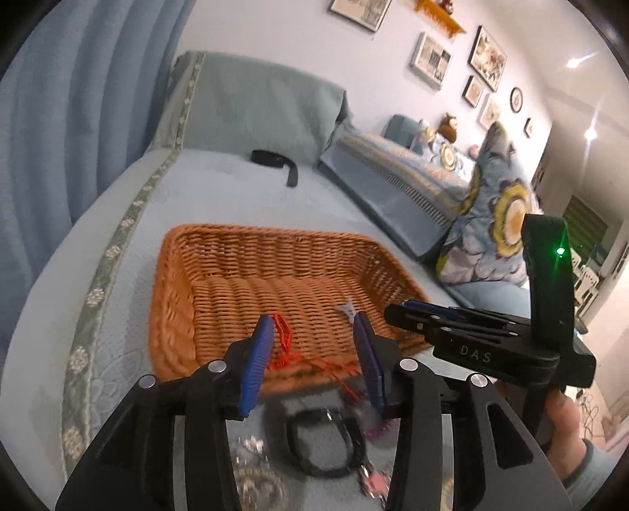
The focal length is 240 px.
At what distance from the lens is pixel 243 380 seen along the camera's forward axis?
7.4cm

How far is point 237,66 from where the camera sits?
72.6cm

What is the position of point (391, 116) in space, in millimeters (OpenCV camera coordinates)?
(466, -871, 1224)

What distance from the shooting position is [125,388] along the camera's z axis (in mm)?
137

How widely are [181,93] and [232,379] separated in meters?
1.068

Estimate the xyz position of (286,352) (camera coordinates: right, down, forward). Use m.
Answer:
(-0.025, 0.084, 0.206)

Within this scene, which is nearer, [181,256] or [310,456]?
[310,456]

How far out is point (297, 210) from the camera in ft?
1.790

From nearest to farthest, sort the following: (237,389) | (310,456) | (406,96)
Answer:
(237,389) → (310,456) → (406,96)

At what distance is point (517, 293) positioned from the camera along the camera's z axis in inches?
16.80

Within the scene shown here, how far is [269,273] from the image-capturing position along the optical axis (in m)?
0.301

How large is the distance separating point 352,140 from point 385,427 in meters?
0.998

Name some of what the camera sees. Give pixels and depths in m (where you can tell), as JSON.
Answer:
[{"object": "brown wicker basket", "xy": [177, 298], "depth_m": 0.188}, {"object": "black band", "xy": [319, 441]}, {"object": "red cord bracelet", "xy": [285, 338]}, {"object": "purple spiral hair tie", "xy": [374, 432]}, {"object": "pale blue hair clip", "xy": [348, 309], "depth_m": 0.288}]

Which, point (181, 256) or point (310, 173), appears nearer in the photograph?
point (181, 256)

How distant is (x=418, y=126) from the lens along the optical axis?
1095 millimetres

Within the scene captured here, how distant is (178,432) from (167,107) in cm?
104.6

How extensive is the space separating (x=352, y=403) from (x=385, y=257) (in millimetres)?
202

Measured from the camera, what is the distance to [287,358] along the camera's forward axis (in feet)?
0.549
